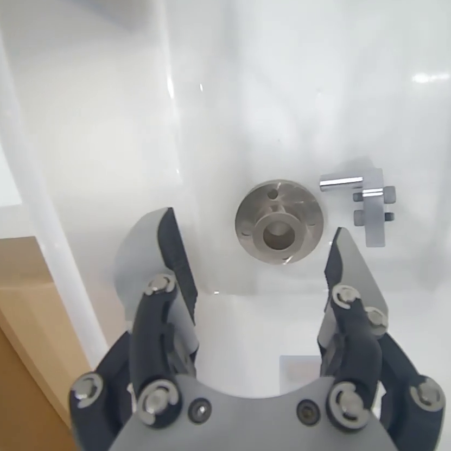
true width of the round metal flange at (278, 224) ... 5.2 centimetres
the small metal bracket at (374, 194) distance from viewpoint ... 13.8 centimetres
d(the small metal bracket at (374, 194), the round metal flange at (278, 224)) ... 5.4 centimetres
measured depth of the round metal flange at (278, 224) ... 15.2 centimetres
